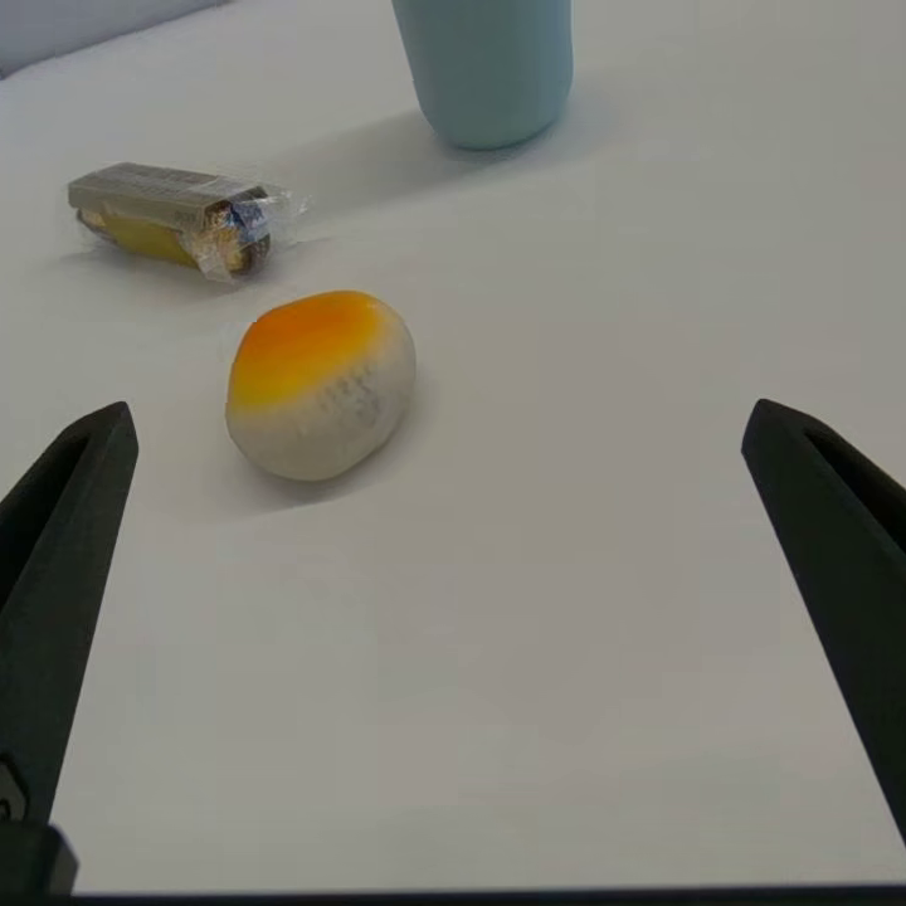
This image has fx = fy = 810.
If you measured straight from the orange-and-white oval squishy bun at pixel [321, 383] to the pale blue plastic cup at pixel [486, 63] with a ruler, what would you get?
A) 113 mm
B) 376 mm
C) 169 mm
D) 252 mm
C) 169 mm
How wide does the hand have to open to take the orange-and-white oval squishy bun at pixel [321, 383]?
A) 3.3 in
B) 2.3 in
B) 2.3 in
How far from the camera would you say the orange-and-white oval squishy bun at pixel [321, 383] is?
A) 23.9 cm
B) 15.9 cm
A) 23.9 cm
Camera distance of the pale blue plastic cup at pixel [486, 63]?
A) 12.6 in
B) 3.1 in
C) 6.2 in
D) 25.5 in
A) 12.6 in
